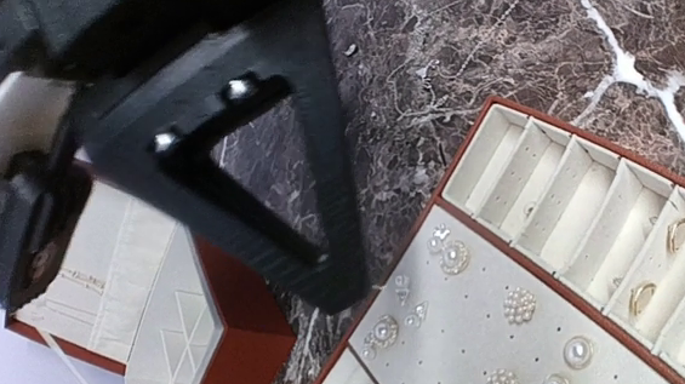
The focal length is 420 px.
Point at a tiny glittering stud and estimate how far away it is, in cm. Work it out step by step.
Pixel: (520, 302)
Opposite edges: (520, 288), (520, 324)
Size in pixels = 324 − 288 = 36 px
Actual size ≈ 1.4 cm
Depth = focal length × actual size ÷ size in pixels = 420 × 1.4 ÷ 36 = 16.3 cm
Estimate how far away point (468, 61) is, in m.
0.237
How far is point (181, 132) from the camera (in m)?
0.086
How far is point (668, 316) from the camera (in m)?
0.116
